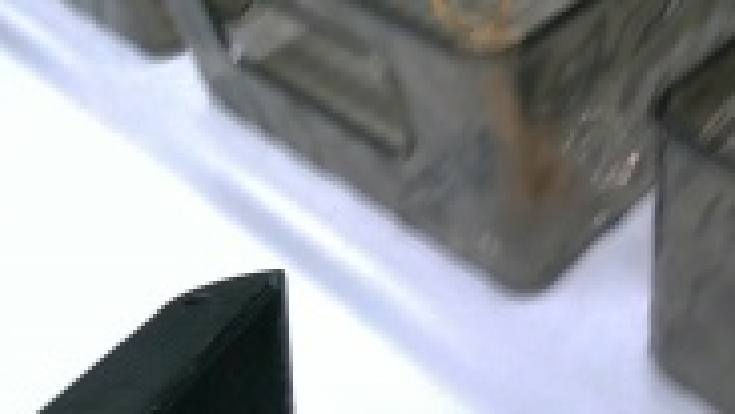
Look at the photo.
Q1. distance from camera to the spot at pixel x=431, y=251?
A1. Around 24.0 centimetres.

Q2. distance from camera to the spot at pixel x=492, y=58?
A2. Around 17.3 centimetres.

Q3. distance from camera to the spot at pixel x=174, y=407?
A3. Around 7.5 centimetres.

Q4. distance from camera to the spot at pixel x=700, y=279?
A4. Around 16.1 centimetres.

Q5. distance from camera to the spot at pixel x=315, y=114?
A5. Around 24.9 centimetres.

